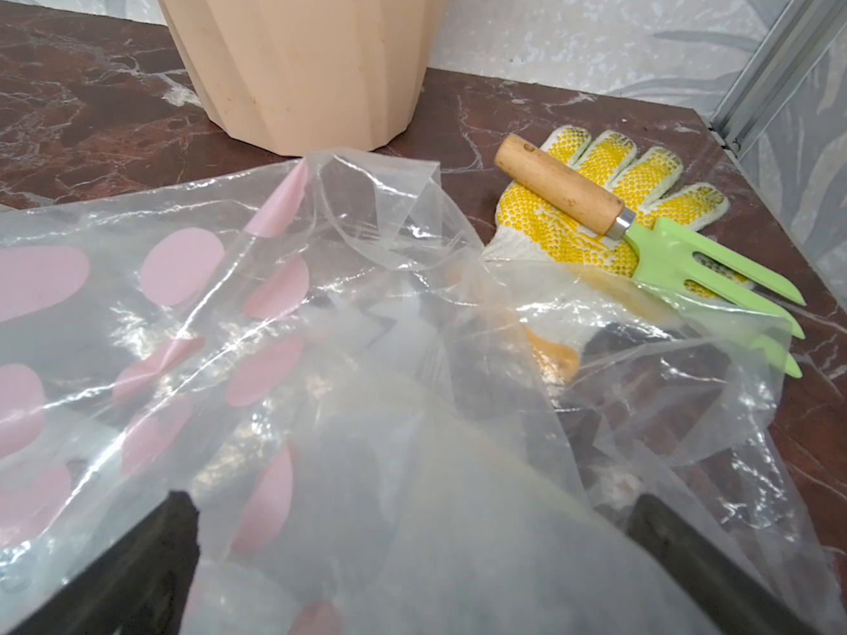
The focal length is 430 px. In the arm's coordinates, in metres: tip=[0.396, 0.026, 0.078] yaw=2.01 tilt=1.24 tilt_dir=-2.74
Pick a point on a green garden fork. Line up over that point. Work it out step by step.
Green garden fork: at (693, 265)
Going straight down, the gripper lands at: (386, 581)
Error right in the picture ≈ 0.171 m
Error up in the picture ≈ 0.147 m
Picture right, in the arm's axes = (cos(yaw), sin(yaw)) = (cos(2.01), sin(2.01)) = (-0.425, 0.905)
Picture up, in the arm's axes = (-sin(yaw), cos(yaw)) = (-0.905, -0.425)
Move = error right × picture right + error up × picture up = 0.171 × (-0.425, 0.905) + 0.147 × (-0.905, -0.425) = (-0.206, 0.092) m
New position = tip + move = (0.396, 0.026) + (-0.206, 0.092) = (0.190, 0.118) m
Length of the move = √((-0.206)² + 0.092²) = 0.226 m
Lined up before the move (within 0.02 m)? 0.226 ≥ 0.02, so no
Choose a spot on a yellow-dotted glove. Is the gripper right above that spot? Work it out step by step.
Yellow-dotted glove: at (652, 171)
Going straight down, the gripper lands at: (386, 581)
Error right in the picture ≈ 0.180 m
Error up in the picture ≈ 0.233 m
Picture right, in the arm's axes = (cos(yaw), sin(yaw)) = (cos(2.01), sin(2.01)) = (-0.425, 0.905)
Picture up, in the arm's axes = (-sin(yaw), cos(yaw)) = (-0.905, -0.425)
Move = error right × picture right + error up × picture up = 0.180 × (-0.425, 0.905) + 0.233 × (-0.905, -0.425) = (-0.287, 0.064) m
New position = tip + move = (0.396, 0.026) + (-0.287, 0.064) = (0.109, 0.090) m
Length of the move = √((-0.287)² + 0.064²) = 0.294 m
Lined up (within 0.02 m)? 0.294 ≥ 0.02, so no
